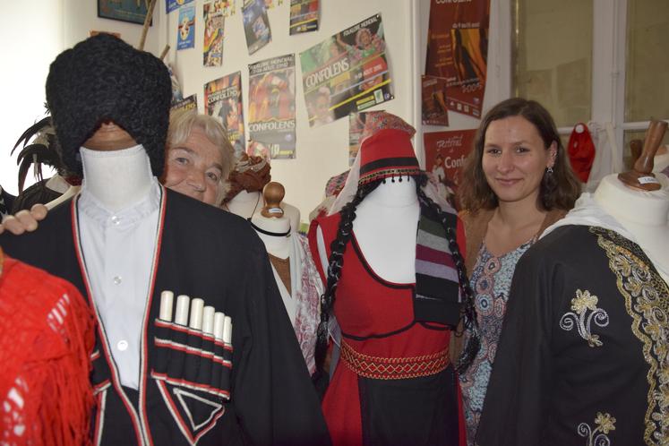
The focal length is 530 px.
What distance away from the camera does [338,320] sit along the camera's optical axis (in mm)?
1538

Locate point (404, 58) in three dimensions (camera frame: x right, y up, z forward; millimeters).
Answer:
(384, 904, 2904)

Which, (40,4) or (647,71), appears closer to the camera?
(647,71)

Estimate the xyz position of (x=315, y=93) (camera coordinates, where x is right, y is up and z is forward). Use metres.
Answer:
(-0.13, 0.86, 3.52)

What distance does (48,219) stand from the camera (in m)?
0.88

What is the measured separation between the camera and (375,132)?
5.16 feet

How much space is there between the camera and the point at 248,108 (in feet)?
14.3

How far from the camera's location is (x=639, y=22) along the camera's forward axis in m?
2.74

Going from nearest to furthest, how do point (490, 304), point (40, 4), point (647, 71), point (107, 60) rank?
point (107, 60)
point (490, 304)
point (647, 71)
point (40, 4)

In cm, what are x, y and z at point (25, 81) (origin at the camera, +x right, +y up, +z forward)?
(-271, 124, 463)

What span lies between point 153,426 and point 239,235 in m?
0.34

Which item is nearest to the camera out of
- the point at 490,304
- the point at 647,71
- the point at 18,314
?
the point at 18,314

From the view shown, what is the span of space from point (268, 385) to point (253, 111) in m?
3.60

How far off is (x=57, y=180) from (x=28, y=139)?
0.32 m

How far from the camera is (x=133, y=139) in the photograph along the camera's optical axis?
84 cm

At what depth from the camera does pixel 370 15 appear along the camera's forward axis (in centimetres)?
304

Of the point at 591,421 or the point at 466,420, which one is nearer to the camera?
the point at 591,421

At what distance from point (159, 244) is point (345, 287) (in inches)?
27.4

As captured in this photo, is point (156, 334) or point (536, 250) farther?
point (536, 250)

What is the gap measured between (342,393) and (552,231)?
0.73 metres

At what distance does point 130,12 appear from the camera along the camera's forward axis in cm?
514

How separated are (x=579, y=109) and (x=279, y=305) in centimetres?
261

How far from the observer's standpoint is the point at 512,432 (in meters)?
1.21
